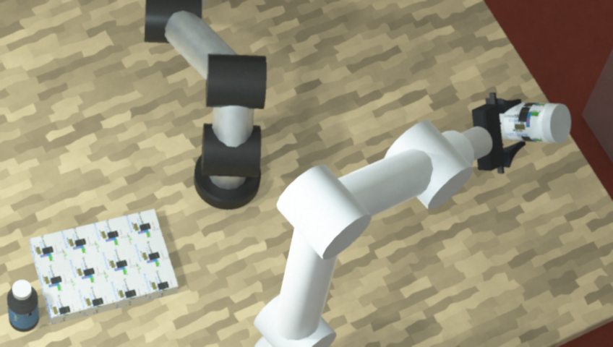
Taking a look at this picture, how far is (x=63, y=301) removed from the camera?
321.6cm

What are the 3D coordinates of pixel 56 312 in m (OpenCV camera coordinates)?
(-0.415, 0.231, 3.205)

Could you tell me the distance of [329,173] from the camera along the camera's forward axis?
2695 millimetres

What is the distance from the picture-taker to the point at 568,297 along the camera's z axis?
3.348 meters

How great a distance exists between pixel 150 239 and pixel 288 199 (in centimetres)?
65.4

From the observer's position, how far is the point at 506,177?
11.299ft

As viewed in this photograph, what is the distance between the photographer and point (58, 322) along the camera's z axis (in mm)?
3227

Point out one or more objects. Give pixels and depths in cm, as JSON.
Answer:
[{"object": "bottle", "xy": [536, 123], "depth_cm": 301.8}]

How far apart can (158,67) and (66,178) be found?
0.908 ft

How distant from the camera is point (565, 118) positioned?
3037 millimetres

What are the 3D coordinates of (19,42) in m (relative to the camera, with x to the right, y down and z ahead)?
(-0.516, -0.236, 3.470)

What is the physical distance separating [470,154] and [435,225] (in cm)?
49.7

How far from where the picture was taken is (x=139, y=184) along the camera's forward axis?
132.43 inches

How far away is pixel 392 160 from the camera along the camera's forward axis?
279.9 cm

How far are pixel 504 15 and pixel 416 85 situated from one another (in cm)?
103.1
